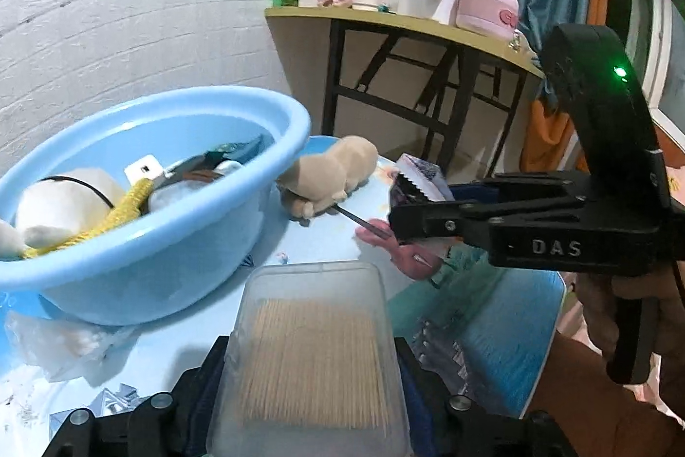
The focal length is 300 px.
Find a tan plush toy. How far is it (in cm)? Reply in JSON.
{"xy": [319, 181], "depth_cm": 22.0}
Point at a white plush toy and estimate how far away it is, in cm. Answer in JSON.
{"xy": [64, 205], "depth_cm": 11.0}
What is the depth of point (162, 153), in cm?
25.9
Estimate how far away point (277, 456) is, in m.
0.075
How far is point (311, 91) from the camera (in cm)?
83.6
